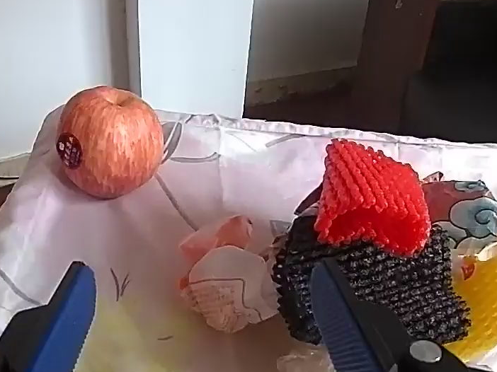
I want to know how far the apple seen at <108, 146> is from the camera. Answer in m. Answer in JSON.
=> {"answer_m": 0.296}
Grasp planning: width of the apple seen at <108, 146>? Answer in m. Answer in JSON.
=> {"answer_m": 0.078}
